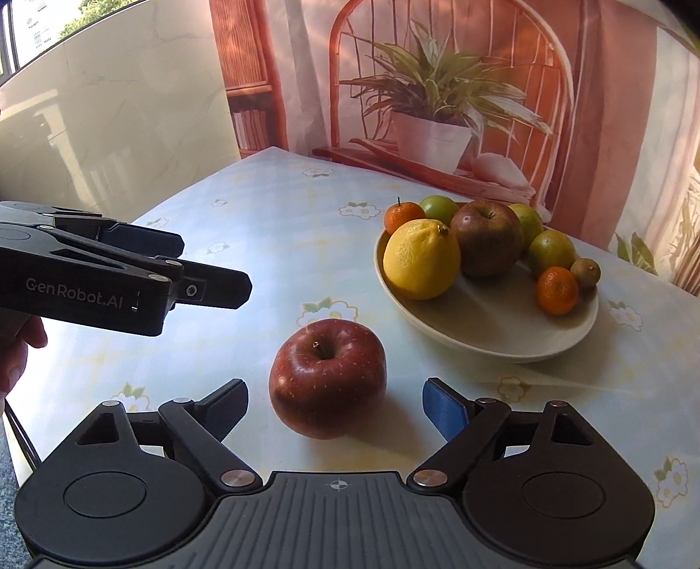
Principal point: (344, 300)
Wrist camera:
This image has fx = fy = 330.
Input: Taking the camera as the origin, where is the red apple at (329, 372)? Express it as x, y, z in mm along x right, y down, z forward.
Output: -3, 30, 148
Input: Give the lemon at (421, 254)'s coordinates in the camera frame, in mm, with axes x right, y down, z forward.
Output: 56, -34, 206
